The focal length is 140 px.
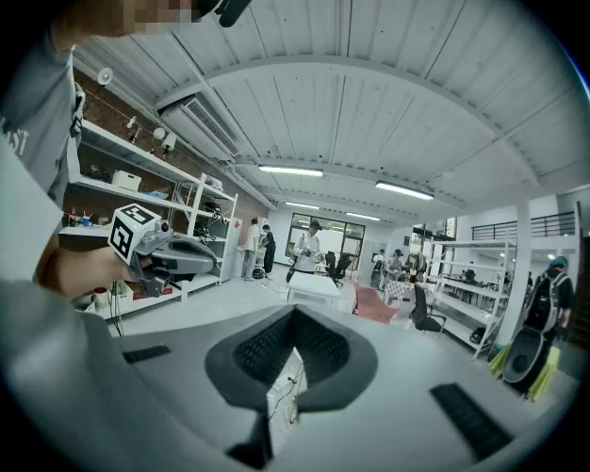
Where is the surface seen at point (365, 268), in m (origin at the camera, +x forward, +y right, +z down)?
(4.671, 2.503, 1.179)

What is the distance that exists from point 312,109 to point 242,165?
1828 millimetres

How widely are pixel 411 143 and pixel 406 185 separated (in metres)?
1.060

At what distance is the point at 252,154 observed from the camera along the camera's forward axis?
2.403m

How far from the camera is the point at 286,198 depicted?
14.244 feet

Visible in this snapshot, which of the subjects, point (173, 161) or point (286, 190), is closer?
point (173, 161)

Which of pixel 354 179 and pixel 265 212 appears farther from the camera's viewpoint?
pixel 265 212

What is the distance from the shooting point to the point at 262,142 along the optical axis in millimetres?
2025

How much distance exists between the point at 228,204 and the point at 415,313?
4189mm

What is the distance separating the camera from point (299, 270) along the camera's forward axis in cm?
220.1

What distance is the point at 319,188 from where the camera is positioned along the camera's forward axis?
139.87 inches

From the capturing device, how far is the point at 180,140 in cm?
150.6

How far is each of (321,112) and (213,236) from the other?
2.293 metres

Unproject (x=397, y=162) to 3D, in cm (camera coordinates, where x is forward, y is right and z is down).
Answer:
(172.3, 154.8, -111.5)

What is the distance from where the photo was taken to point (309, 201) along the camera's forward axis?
420.0cm

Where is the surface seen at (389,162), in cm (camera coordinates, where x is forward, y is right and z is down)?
(179.3, 145.8, -113.4)

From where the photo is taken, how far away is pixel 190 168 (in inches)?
76.29

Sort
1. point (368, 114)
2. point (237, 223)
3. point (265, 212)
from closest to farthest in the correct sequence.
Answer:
point (368, 114) < point (237, 223) < point (265, 212)

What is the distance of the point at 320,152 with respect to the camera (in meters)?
2.032

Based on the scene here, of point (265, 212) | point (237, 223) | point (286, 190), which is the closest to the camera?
point (237, 223)

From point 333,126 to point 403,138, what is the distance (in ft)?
2.883

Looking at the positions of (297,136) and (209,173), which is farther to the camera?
(209,173)

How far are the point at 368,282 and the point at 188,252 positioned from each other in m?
5.511
